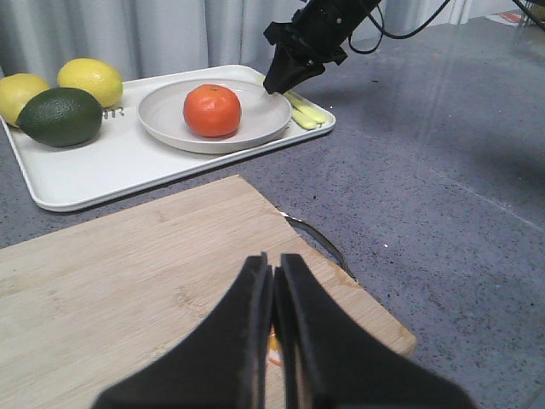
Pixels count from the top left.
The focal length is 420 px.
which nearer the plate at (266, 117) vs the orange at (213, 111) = the orange
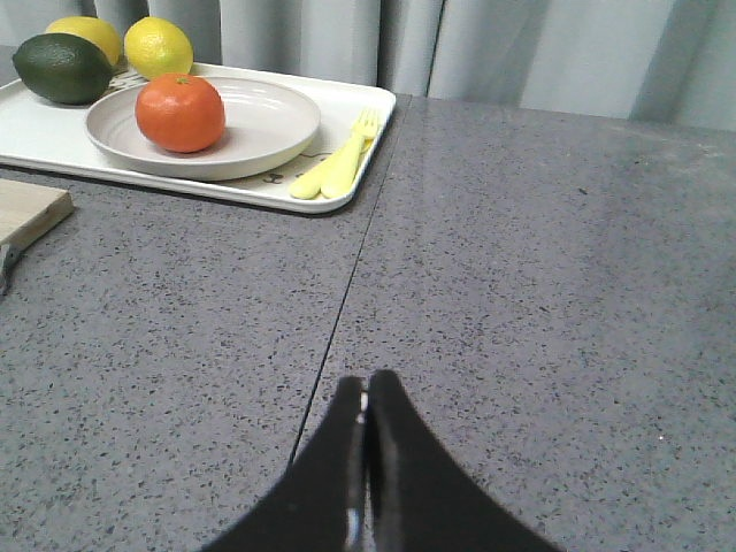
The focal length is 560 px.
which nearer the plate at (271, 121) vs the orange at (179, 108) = the orange
